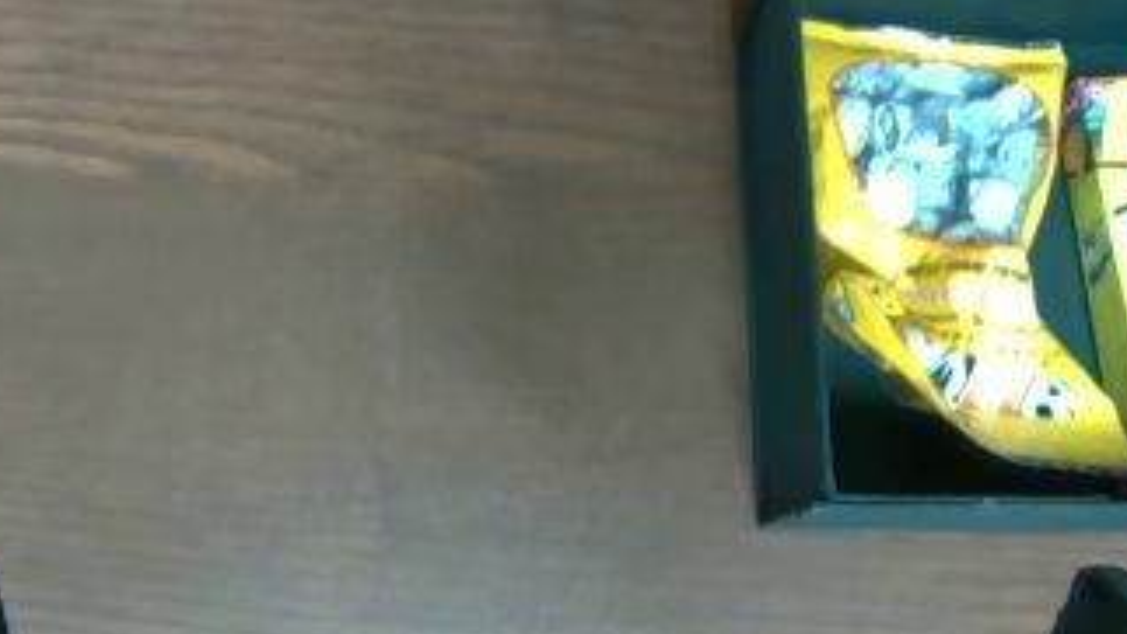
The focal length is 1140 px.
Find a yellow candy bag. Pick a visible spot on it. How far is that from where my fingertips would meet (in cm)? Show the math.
Where the fingertips would meet: at (505, 627), depth ≈ 9.5 cm
Yellow candy bag: at (932, 106), depth ≈ 38.5 cm
Ahead = object depth - fingertip depth = 38.5 - 9.5 = 29.0 cm
Right of the fingertips ≈ 14.2 cm
Down from the fingertips ≈ -7.4 cm
Total distance = √(ahead² + right² + down²) = √(29.0² + 14.2² + (-7.4)²) = 33.1 cm
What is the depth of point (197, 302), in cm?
40.6
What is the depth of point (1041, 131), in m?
0.383
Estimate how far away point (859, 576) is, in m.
0.372
